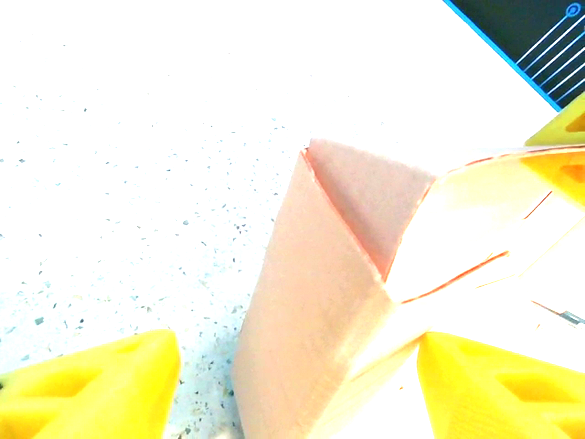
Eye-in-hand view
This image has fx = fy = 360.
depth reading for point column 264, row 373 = 0.111 m
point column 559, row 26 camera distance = 0.551 m
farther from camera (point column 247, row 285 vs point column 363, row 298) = point column 247, row 285
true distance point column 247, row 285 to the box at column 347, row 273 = 0.119 m
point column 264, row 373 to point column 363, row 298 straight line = 0.061 m
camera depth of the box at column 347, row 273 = 0.068 m
